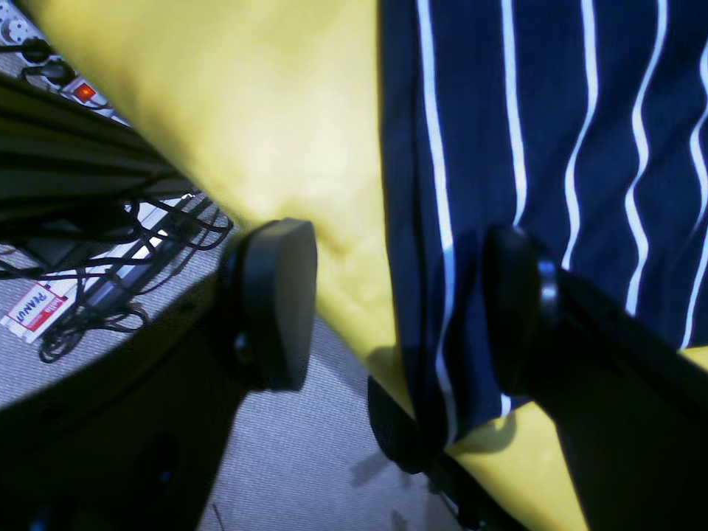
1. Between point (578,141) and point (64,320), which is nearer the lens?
point (578,141)
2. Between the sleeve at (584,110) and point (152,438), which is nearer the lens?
point (152,438)
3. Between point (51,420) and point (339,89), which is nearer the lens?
point (51,420)
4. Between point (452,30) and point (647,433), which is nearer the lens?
point (647,433)
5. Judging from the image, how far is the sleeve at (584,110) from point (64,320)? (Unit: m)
0.902
